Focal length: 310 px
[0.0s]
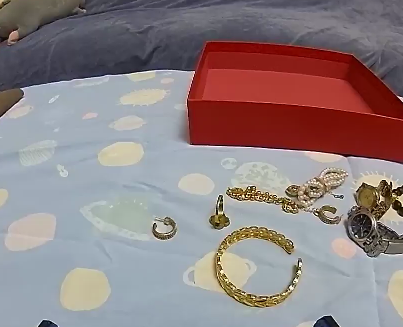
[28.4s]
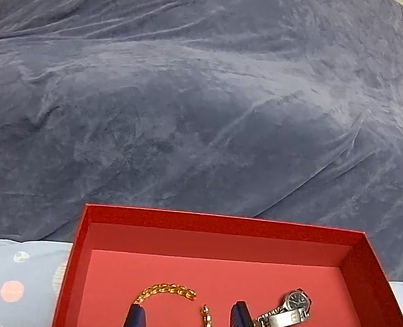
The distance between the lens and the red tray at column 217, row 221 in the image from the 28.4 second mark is 23 centimetres.
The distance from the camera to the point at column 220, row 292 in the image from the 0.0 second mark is 17 centimetres.
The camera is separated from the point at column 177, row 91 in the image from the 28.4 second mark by 61 centimetres.
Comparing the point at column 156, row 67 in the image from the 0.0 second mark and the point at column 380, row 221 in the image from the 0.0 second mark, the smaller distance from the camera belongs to the point at column 380, row 221 in the image from the 0.0 second mark.
